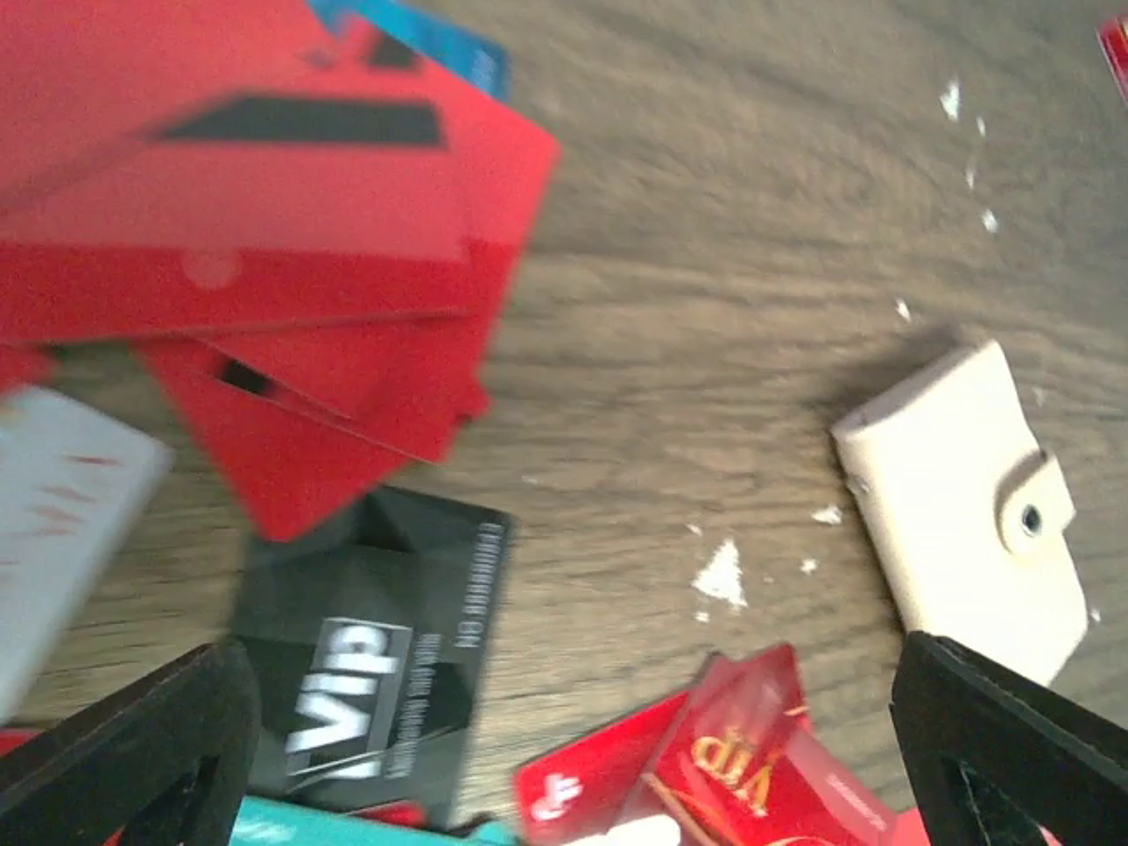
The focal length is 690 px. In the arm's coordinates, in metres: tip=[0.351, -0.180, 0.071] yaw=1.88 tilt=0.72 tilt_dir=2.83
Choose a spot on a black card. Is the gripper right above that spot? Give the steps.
Black card: pixel (362, 617)
Going straight down, the gripper lands at: (450, 624)
Offset right in the picture ≈ -0.018 m
Offset up in the picture ≈ 0.003 m
Picture right, in the arm's axes = (cos(yaw), sin(yaw)) = (cos(1.88), sin(1.88)) = (-0.304, 0.953)
Picture up, in the arm's axes = (-sin(yaw), cos(yaw)) = (-0.953, -0.304)
Move = offset right × picture right + offset up × picture up = -0.018 × (-0.304, 0.953) + 0.003 × (-0.953, -0.304) = (0.003, -0.018) m
New position = tip + move = (0.351, -0.180) + (0.003, -0.018) = (0.354, -0.198) m
Distance to move = √(0.003² + (-0.018)²) = 0.018 m
Lined up (within 0.02 m)? 0.018 < 0.02, so yes
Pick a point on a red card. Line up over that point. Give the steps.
Red card: pixel (573, 788)
Going straight down, the gripper lands at: (450, 624)
Offset right in the picture ≈ 0.030 m
Offset up in the picture ≈ -0.039 m
Picture right, in the arm's axes = (cos(yaw), sin(yaw)) = (cos(1.88), sin(1.88)) = (-0.304, 0.953)
Picture up, in the arm's axes = (-sin(yaw), cos(yaw)) = (-0.953, -0.304)
Move = offset right × picture right + offset up × picture up = 0.030 × (-0.304, 0.953) + (-0.039) × (-0.953, -0.304) = (0.028, 0.040) m
New position = tip + move = (0.351, -0.180) + (0.028, 0.040) = (0.379, -0.140) m
Distance to move = √(0.028² + 0.040²) = 0.049 m
Lined up before the move (within 0.02 m)? 0.049 ≥ 0.02, so no
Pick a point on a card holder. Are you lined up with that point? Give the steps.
Card holder: pixel (964, 503)
Going straight down, the gripper lands at: (450, 624)
Offset right in the picture ≈ 0.149 m
Offset up in the picture ≈ 0.026 m
Picture right, in the arm's axes = (cos(yaw), sin(yaw)) = (cos(1.88), sin(1.88)) = (-0.304, 0.953)
Picture up, in the arm's axes = (-sin(yaw), cos(yaw)) = (-0.953, -0.304)
Move = offset right × picture right + offset up × picture up = 0.149 × (-0.304, 0.953) + 0.026 × (-0.953, -0.304) = (-0.070, 0.134) m
New position = tip + move = (0.351, -0.180) + (-0.070, 0.134) = (0.281, -0.046) m
Distance to move = √((-0.070)² + 0.134²) = 0.151 m
Lined up (within 0.02 m)? 0.151 ≥ 0.02, so no
